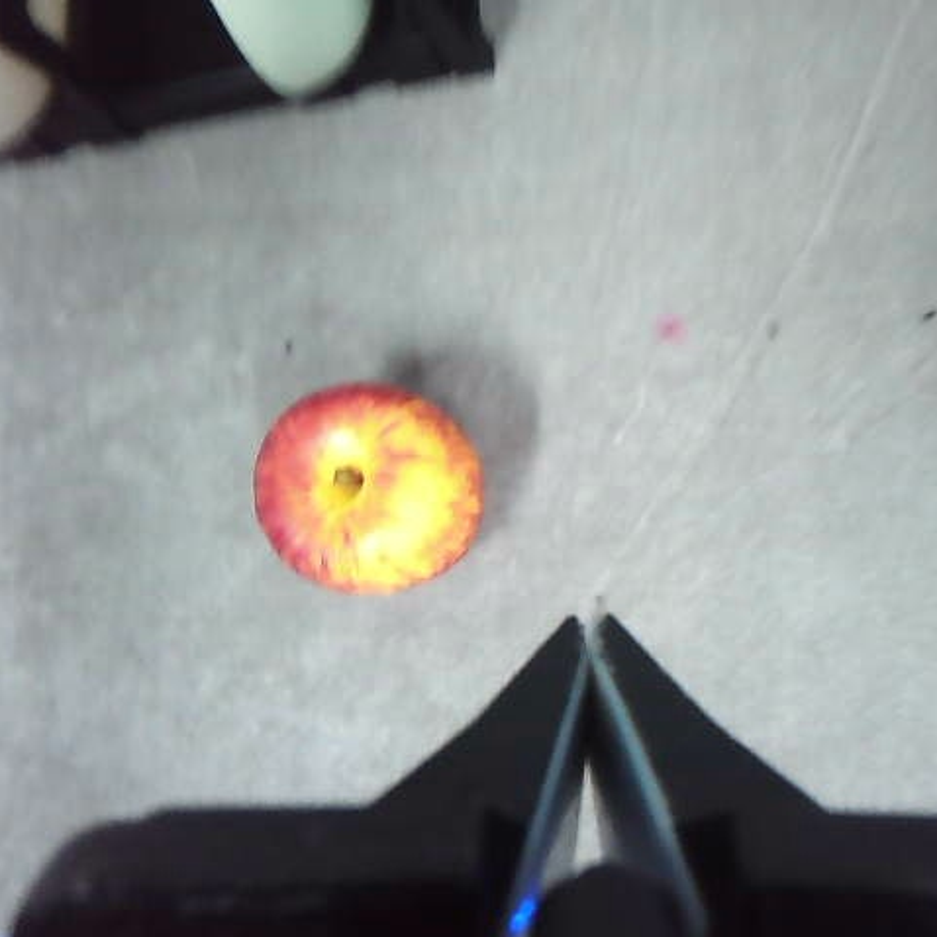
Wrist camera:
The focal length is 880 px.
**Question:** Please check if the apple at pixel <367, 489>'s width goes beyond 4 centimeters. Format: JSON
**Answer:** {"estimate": true}

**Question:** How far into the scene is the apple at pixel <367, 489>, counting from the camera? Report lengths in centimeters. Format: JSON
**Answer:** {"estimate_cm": 29.2}

